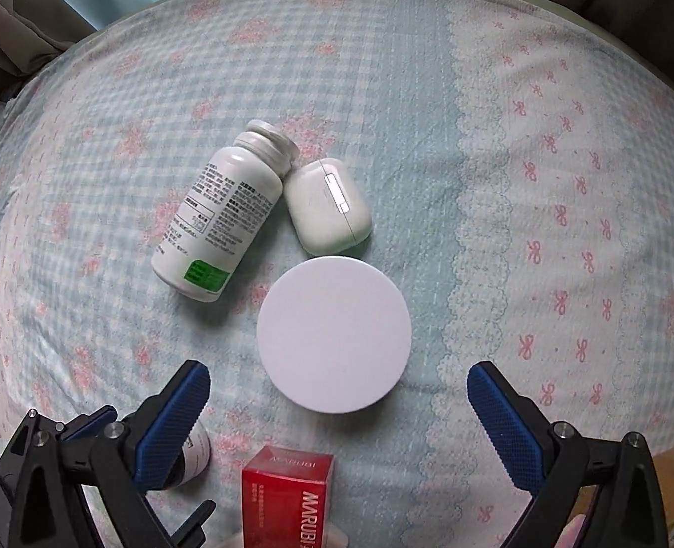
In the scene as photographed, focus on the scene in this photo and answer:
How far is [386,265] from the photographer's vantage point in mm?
180

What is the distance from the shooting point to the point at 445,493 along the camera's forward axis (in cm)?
15.2

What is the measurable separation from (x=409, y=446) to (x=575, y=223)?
190mm

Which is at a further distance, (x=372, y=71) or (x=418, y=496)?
(x=372, y=71)

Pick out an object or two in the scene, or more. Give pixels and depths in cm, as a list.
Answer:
- white earbud case [329,206]: 17.1 cm
- white pill bottle [219,216]: 15.1 cm
- white lid [334,340]: 12.6 cm

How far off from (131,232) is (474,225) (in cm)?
25.1

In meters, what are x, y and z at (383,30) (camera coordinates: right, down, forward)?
(0.043, -0.222, 0.211)

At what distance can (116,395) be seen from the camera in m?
0.182

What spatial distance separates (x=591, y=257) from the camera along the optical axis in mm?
163

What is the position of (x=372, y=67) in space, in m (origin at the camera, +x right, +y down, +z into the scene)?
(0.029, -0.166, 0.204)

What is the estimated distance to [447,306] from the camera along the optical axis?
0.172 metres

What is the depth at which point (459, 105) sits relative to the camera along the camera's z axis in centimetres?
19.2

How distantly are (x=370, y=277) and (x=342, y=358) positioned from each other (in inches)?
1.41

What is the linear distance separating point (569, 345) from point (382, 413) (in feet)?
0.437

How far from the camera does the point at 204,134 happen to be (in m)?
0.208

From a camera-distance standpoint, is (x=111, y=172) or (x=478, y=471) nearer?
(x=478, y=471)

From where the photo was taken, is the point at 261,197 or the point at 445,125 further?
the point at 445,125

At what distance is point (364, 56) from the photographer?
0.679ft
